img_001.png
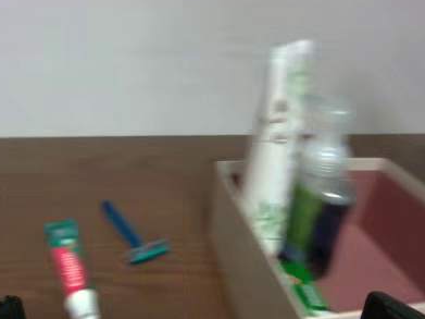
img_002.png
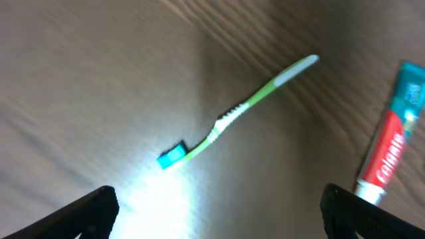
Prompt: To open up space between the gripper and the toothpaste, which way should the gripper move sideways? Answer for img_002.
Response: Left

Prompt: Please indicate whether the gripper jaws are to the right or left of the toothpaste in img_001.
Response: Right

